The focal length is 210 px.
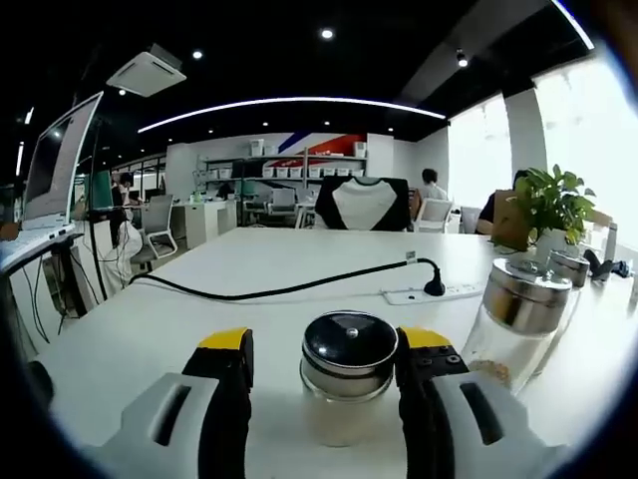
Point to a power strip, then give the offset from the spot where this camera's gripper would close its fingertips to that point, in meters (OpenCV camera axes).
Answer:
[407, 297], offset (0.127, 0.041, 0.172)

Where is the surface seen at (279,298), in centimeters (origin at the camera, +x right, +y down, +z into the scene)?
(-6.7, 8.7, 28.7)

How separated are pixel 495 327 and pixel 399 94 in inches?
153.85

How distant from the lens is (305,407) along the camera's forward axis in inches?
4.65

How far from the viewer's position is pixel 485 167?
7.801 feet

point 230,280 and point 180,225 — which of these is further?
point 180,225

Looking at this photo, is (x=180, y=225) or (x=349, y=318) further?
(x=180, y=225)

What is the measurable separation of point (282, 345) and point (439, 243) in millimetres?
678

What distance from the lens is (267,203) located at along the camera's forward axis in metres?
4.117

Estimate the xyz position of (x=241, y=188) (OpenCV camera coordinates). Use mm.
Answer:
(-1388, -822, 3183)

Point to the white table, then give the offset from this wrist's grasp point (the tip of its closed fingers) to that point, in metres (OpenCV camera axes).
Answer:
(249, 269), offset (-0.147, 0.011, 0.263)

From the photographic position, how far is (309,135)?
183.21 inches

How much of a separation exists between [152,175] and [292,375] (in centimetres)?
654.7

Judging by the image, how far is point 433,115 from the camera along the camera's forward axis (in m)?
2.996

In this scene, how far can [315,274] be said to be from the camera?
386mm

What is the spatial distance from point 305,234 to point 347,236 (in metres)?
0.153

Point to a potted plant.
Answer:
[554, 204]

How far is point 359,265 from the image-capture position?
44.3cm

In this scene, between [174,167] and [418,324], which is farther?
[174,167]

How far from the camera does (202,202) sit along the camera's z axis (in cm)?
288.5

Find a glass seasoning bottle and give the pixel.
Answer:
[348, 371]
